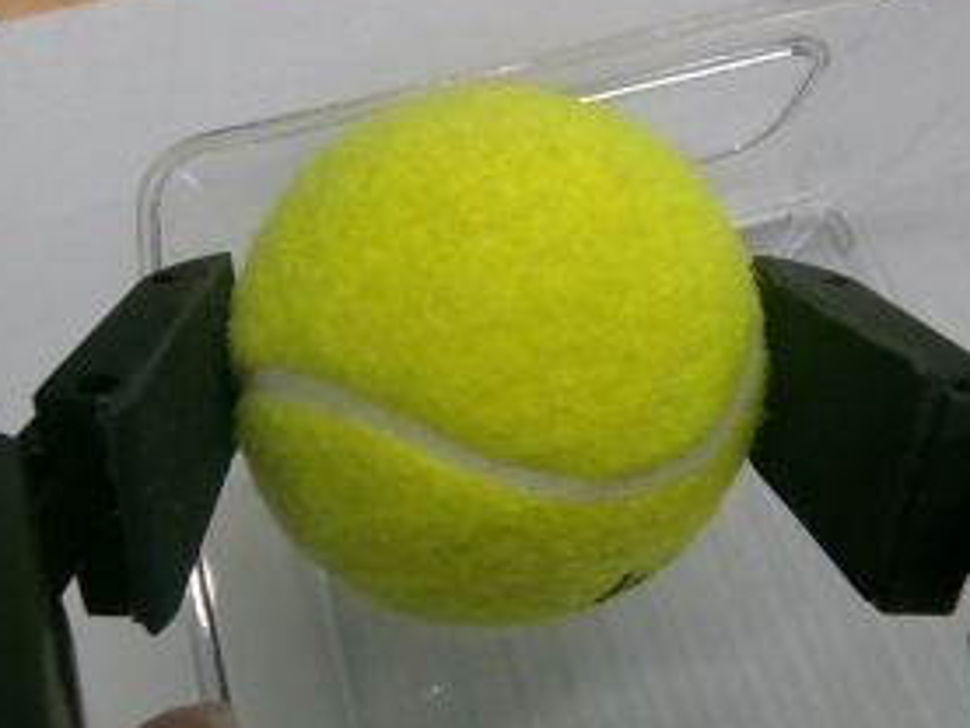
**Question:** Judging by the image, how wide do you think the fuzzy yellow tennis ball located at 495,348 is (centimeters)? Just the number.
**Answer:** 6.5

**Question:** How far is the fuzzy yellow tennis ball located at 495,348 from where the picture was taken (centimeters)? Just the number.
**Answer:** 7.7

